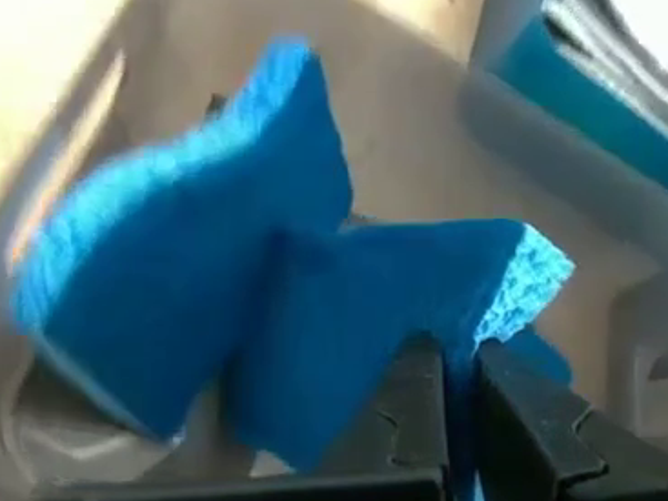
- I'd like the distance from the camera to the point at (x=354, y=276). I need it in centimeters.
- Estimated at 13 cm.
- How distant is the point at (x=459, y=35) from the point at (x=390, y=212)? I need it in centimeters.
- Straight line: 13 cm.
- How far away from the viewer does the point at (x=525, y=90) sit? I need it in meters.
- 0.25 m, roughly.
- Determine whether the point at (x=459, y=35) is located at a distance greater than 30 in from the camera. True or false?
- False
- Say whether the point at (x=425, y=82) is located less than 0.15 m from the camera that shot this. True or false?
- False
